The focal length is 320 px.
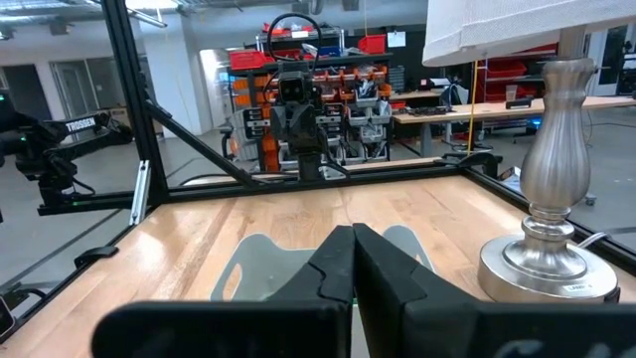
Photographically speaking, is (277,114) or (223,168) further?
(223,168)

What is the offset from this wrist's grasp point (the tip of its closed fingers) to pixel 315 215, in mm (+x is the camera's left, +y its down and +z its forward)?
(19, 47, 496)

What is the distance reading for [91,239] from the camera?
2.522 m

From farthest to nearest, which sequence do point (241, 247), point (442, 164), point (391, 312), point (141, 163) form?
1. point (442, 164)
2. point (141, 163)
3. point (241, 247)
4. point (391, 312)

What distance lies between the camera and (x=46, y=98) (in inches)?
175.27

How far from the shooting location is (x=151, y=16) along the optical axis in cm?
463.9

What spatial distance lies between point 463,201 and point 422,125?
205.3 centimetres

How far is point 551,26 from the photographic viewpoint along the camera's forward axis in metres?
0.198

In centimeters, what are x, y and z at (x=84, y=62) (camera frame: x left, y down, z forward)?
(324.9, -163.6, 438.9)

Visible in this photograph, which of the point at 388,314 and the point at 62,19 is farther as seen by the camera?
the point at 62,19

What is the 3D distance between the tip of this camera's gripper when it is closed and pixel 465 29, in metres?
0.202

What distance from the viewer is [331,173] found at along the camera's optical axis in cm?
77.7

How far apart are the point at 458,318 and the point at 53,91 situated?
19.299 ft

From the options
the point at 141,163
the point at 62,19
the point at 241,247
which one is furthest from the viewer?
the point at 62,19

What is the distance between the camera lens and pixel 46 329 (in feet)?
1.187

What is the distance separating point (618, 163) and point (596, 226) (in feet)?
5.435

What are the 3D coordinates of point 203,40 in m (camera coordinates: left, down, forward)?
(1.727, -2.076, 4.723)

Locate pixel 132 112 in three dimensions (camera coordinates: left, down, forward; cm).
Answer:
(39.3, -14.2, 66.9)

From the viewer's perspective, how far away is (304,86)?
564mm

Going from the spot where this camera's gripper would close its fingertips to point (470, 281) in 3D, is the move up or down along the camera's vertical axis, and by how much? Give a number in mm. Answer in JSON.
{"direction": "down", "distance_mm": 103}

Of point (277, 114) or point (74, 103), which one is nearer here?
point (277, 114)

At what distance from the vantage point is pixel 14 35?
4.197 meters

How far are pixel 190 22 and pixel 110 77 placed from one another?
4.466ft

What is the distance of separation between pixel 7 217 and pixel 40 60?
7.905ft

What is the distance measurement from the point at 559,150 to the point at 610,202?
287.1 cm

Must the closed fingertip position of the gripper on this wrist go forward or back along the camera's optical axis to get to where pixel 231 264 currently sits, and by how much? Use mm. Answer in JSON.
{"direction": "forward", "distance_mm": 216}

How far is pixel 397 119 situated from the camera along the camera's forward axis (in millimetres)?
2247
